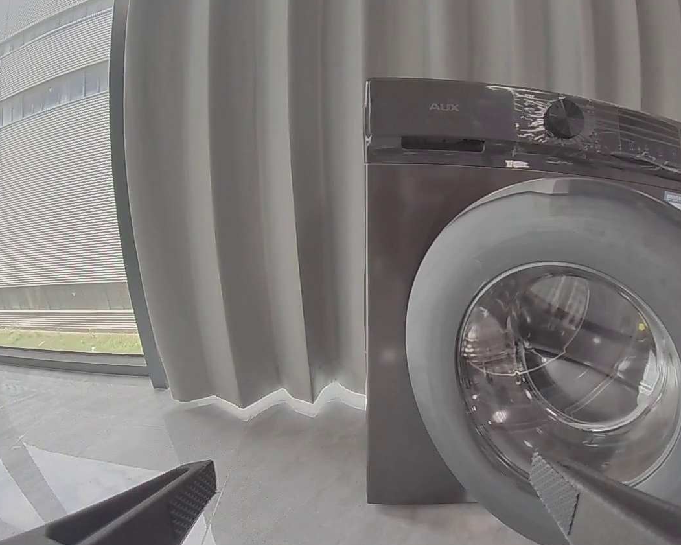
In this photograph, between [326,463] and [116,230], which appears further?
[116,230]

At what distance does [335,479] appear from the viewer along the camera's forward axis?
75.1 centimetres

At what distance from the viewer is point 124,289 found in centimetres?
125.1

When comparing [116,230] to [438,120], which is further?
[116,230]

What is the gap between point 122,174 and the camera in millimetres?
934

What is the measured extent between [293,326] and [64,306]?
121.5 centimetres

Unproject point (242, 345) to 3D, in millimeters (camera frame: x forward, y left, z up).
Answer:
(977, 294, -214)

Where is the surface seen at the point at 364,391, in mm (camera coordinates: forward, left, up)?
(1026, -73, -376)

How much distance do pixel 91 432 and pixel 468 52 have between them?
1.62 meters

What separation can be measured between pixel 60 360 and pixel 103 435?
2.173 ft

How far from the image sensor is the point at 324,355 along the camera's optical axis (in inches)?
40.74

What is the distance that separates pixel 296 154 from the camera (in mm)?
841

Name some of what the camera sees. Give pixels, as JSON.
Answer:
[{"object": "tall window", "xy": [15, 135]}]

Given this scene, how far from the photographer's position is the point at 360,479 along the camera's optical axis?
744 millimetres

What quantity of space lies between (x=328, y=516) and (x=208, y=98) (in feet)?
3.44

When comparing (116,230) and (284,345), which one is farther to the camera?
(116,230)

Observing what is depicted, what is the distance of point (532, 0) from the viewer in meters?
0.72

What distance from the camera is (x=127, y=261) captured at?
101.5 cm
